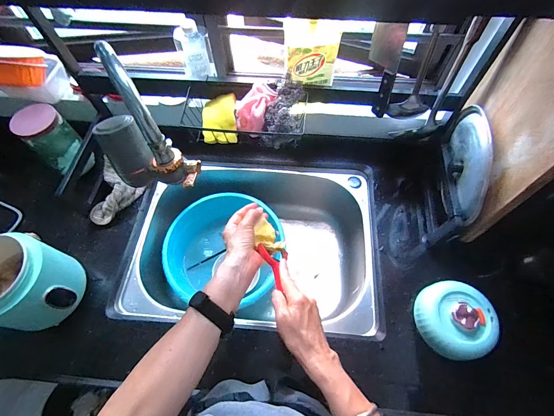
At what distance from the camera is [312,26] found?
53.9 centimetres

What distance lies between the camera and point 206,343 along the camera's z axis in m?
0.37

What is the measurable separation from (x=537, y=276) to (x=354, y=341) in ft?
1.39

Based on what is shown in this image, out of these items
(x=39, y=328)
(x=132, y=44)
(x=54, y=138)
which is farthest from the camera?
(x=132, y=44)

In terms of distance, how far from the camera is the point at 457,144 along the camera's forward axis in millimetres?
600

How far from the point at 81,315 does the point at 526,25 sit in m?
0.95

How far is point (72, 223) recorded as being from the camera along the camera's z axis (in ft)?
2.33

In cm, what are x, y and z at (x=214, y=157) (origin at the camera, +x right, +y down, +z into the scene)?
(-17.2, -13.9, 81.0)

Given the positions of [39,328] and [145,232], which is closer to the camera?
[39,328]

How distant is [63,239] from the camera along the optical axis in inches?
26.93

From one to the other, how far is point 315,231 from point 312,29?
0.54 metres

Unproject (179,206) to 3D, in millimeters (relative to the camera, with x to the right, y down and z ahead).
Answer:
(-268, -5, 805)

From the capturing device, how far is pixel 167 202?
0.78 m

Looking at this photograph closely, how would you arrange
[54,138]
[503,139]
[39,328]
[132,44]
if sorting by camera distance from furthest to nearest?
1. [132,44]
2. [54,138]
3. [39,328]
4. [503,139]

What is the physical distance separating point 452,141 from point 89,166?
855 mm

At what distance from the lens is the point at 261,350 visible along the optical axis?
0.58 meters

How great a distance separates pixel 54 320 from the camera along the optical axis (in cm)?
55.9

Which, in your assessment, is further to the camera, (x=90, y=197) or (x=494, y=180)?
(x=90, y=197)

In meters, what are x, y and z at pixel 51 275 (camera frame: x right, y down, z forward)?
(-0.404, 0.121, 0.529)

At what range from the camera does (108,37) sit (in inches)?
28.17

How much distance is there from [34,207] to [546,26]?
105.2 centimetres

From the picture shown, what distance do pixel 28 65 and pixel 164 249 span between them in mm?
517
